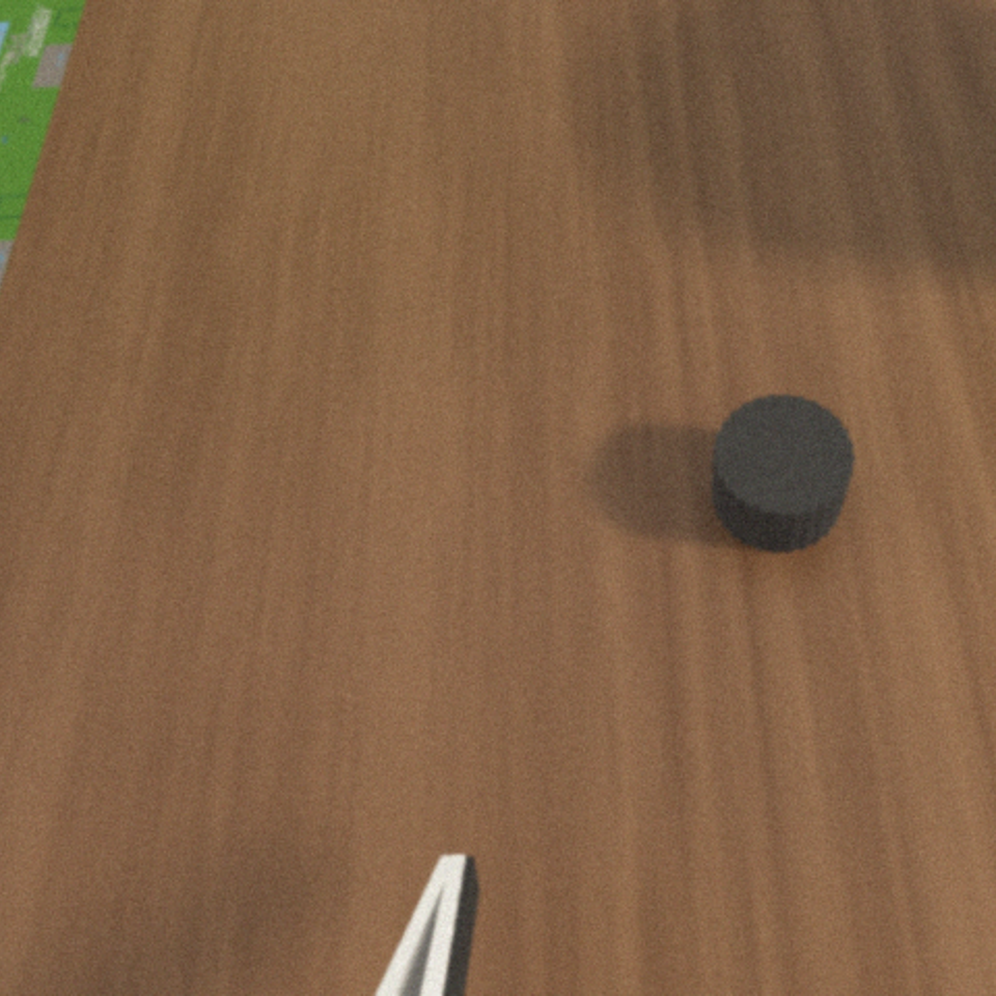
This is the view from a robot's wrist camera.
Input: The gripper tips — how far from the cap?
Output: 3.6 inches
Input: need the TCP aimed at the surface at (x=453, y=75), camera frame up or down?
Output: up
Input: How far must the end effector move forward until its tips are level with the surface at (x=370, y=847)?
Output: 1.9 inches
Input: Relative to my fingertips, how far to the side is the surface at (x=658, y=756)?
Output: left by 0.3 inches
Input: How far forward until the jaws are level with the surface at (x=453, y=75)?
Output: 8.2 inches
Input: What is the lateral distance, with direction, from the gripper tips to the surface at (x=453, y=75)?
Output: left by 2.3 inches
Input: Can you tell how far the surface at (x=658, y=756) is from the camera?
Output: 7.2 inches
